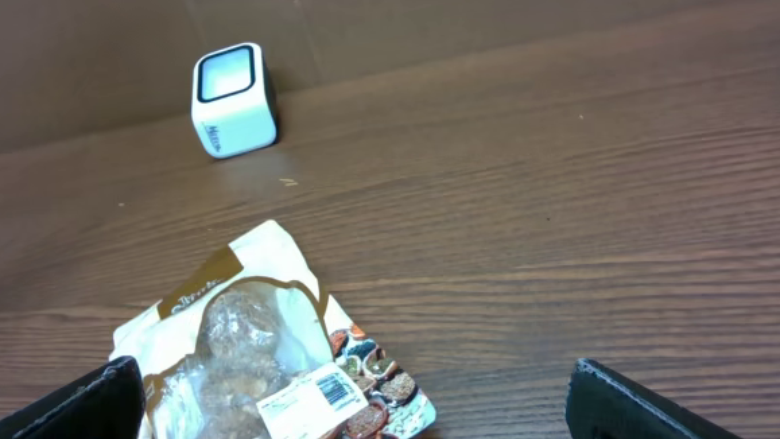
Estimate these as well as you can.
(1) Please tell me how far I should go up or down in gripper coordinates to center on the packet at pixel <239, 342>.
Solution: 0.110 metres down
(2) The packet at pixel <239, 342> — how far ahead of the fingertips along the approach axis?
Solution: approx. 0.144 metres
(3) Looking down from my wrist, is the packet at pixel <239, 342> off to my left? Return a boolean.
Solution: true
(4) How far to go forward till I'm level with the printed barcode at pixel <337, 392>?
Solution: approx. 0.096 metres
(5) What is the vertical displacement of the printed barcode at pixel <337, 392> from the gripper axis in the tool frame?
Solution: 0.102 metres down
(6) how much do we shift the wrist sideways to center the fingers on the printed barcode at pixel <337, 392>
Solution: 0.009 metres to the left
